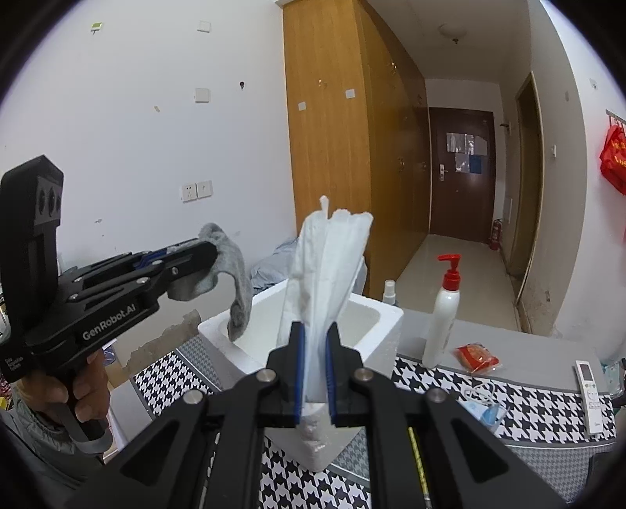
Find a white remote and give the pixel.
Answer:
[589,396]

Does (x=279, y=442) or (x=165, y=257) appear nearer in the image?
(x=165, y=257)

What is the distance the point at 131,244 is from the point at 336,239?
1.094m

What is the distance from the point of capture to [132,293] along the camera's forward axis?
0.303ft

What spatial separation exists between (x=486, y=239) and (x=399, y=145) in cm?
238.5

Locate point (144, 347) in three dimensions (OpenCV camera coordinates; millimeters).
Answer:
(-856, 410, 947)

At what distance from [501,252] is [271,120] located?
321.6 cm

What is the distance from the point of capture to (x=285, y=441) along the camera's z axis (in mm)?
210

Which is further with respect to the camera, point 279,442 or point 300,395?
point 279,442

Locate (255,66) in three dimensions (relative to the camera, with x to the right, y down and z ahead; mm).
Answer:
(-371, -1274, 1096)

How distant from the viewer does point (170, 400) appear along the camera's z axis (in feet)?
1.028

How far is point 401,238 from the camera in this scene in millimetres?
2115

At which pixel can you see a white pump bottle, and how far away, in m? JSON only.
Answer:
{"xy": [444, 313], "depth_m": 0.315}

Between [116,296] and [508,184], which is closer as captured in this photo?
[116,296]

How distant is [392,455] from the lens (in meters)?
0.045

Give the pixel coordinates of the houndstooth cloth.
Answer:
(528, 396)

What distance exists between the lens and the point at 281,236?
165.7 cm

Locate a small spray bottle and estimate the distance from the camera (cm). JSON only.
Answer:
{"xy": [389, 292], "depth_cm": 39.9}

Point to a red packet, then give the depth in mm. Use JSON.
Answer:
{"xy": [477, 357], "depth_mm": 327}

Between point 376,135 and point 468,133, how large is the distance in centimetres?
251.9

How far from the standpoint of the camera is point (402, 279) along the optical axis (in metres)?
2.247

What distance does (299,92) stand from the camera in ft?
4.317
